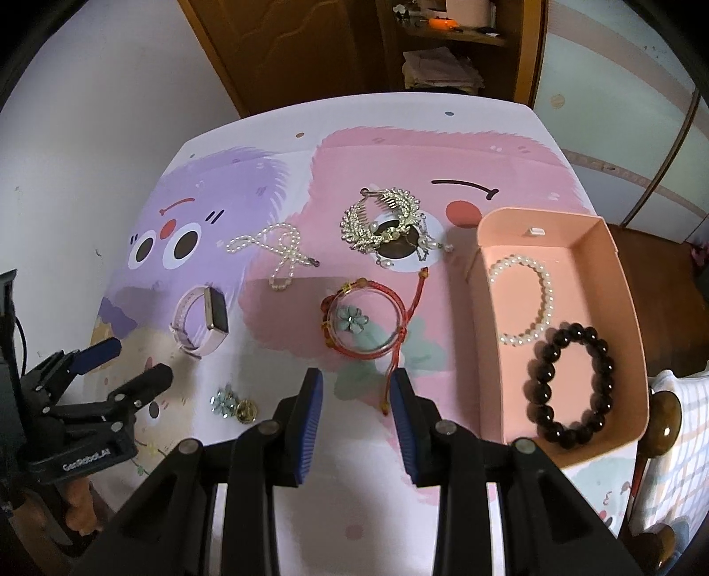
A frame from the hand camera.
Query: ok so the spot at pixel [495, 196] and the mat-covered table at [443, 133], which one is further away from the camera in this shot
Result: The mat-covered table at [443, 133]
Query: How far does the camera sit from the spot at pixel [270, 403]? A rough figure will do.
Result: 19 cm
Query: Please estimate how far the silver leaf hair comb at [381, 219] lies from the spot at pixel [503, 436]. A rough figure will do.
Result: 20 cm
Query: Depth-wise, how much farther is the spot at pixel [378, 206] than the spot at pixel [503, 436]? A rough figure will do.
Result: 13 cm
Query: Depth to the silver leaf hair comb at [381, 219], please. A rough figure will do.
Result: 24 cm
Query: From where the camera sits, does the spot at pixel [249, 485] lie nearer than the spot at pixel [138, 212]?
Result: Yes
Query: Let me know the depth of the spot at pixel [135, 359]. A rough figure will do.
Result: 23 cm
